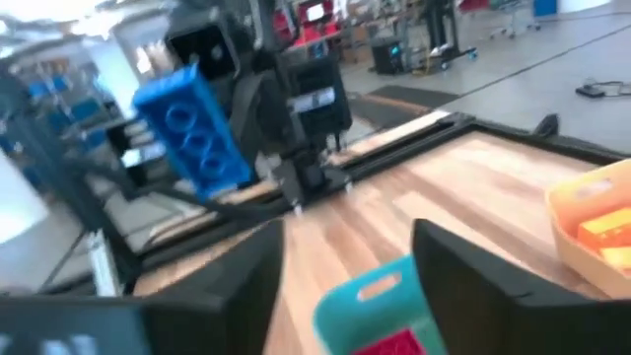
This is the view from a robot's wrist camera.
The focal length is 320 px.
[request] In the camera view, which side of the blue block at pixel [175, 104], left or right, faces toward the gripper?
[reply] Right
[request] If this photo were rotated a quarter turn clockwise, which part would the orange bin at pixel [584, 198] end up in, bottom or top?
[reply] Bottom
